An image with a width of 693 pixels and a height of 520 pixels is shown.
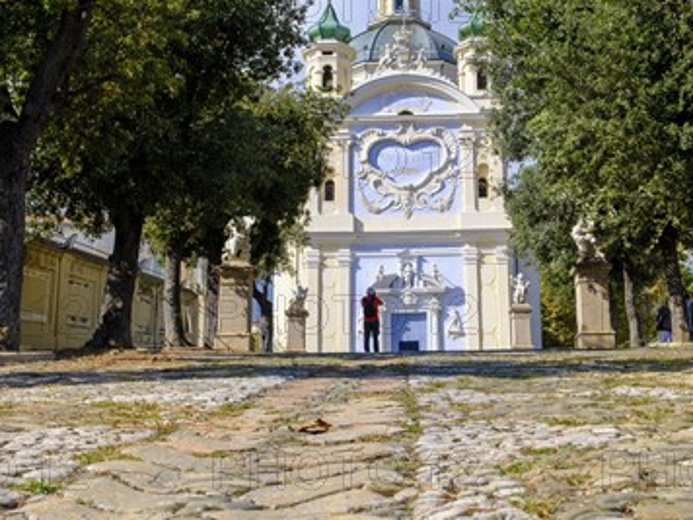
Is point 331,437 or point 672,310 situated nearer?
point 331,437

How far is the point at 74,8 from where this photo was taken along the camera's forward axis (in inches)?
667

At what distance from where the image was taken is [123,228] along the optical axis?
72.2 ft

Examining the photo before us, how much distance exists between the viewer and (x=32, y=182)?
71.2ft

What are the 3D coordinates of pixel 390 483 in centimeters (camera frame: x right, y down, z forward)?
(17, 85, 402)

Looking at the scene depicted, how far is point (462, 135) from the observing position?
2189 inches

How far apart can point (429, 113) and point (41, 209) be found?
117 feet

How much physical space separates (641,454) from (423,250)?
51369 mm

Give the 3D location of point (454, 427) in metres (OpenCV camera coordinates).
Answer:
(0.62, 0.96, 6.04)

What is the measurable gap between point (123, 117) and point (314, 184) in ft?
41.6

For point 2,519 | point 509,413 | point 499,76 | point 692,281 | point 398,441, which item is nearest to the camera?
point 2,519

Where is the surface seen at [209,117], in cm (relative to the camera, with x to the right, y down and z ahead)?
(-289, -300, 2211)

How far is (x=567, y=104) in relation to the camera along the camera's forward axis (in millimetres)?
16994

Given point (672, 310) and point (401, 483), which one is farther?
point (672, 310)

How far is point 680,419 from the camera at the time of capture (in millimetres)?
5984

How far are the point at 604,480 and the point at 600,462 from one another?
46 centimetres

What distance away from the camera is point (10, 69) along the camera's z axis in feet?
58.2

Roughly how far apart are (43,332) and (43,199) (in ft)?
18.3

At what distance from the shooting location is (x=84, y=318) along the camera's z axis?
1187 inches

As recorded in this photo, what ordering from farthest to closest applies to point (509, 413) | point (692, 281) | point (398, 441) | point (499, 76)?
point (692, 281) > point (499, 76) > point (509, 413) > point (398, 441)

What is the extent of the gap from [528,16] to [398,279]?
37891mm

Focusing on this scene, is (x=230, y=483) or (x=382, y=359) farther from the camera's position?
(x=382, y=359)

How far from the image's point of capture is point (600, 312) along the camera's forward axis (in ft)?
89.6
